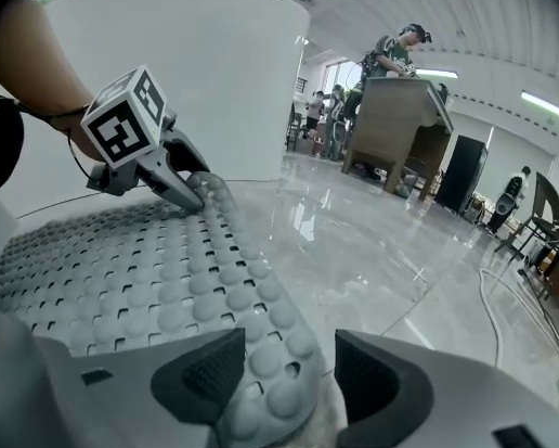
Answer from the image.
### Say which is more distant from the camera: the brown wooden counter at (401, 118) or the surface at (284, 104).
It's the brown wooden counter at (401, 118).

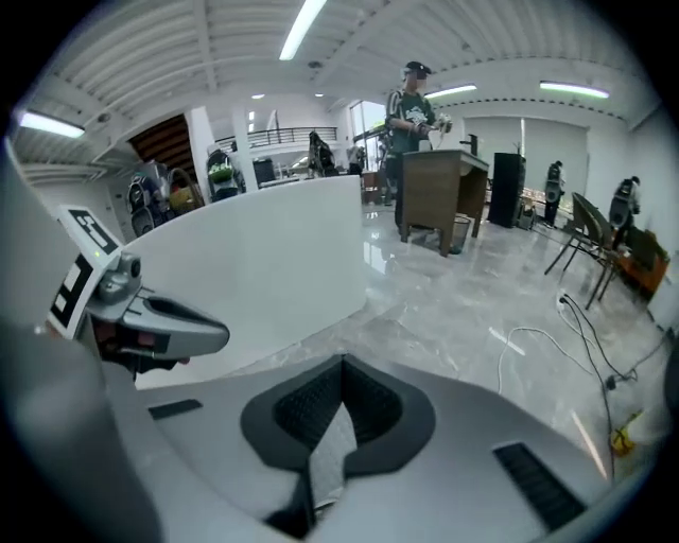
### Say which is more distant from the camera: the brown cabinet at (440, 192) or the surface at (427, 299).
It's the brown cabinet at (440, 192).

